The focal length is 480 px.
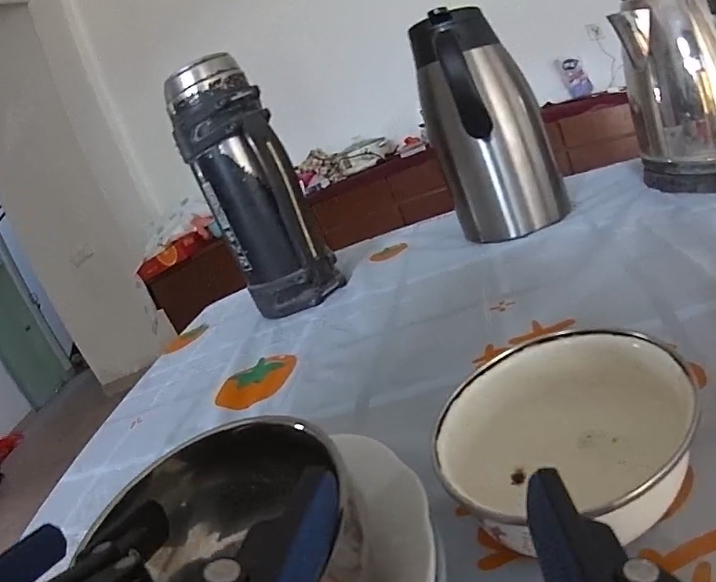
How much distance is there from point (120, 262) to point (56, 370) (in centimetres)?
326.5

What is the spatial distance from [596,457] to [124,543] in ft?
0.65

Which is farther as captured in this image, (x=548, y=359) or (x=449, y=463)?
(x=548, y=359)

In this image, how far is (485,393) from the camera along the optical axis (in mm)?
206

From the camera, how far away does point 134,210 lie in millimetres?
3079

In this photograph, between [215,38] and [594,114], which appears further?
[215,38]

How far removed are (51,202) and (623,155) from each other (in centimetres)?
386.7

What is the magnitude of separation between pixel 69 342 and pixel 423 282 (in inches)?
250.40

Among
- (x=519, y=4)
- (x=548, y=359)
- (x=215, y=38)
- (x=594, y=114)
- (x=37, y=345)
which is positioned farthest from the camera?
(x=37, y=345)

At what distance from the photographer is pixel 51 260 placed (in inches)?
136.03

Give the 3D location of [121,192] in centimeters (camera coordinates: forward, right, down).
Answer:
(304.1, -166.6, -72.7)

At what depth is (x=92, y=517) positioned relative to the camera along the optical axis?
0.35m

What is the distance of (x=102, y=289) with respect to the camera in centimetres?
342.3

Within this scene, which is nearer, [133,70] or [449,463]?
[449,463]

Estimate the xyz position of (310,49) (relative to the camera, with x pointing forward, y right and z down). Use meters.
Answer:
(2.435, -0.302, -1.350)

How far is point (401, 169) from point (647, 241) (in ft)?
6.26

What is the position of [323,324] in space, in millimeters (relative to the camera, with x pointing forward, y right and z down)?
(504, -36, 34)

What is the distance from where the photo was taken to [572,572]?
0.220 feet

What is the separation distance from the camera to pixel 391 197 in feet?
7.39

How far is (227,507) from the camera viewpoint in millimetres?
183

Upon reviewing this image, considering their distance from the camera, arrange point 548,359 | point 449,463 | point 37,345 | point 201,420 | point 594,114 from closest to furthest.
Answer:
1. point 449,463
2. point 548,359
3. point 201,420
4. point 594,114
5. point 37,345

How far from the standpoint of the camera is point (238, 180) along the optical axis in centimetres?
53.8

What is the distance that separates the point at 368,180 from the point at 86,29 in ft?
8.05
